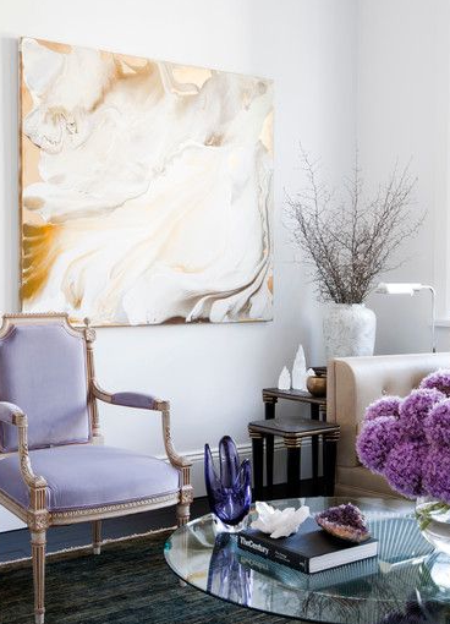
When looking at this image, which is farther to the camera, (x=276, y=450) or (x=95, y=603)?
(x=276, y=450)

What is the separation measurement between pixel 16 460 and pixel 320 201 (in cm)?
262

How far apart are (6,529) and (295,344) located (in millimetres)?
1919

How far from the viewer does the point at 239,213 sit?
4.78 metres

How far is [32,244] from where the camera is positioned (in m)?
4.06

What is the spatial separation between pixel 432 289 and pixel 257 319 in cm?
95

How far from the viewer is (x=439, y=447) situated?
2107 mm

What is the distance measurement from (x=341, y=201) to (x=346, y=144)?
13.2 inches

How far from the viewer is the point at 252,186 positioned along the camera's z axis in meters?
4.83

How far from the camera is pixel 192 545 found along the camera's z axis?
2.44m

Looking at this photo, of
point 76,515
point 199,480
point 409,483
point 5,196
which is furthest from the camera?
point 199,480

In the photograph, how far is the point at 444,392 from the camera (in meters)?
2.35

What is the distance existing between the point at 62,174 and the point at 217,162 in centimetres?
89

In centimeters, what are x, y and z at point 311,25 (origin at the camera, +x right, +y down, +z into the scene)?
(48, -161, 512)

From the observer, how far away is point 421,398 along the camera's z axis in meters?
2.22

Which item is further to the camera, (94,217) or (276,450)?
(276,450)

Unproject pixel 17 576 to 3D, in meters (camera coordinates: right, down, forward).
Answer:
(-0.80, 1.02, 3.43)

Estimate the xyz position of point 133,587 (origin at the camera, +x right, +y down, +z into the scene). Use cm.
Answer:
(-34, 102, 330)

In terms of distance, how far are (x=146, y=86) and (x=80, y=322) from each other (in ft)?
3.91

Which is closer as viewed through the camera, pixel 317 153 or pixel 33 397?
pixel 33 397

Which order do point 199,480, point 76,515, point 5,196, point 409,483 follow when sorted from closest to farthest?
point 409,483 → point 76,515 → point 5,196 → point 199,480

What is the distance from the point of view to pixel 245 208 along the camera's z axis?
4.81 metres

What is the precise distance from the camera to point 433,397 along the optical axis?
2.22m
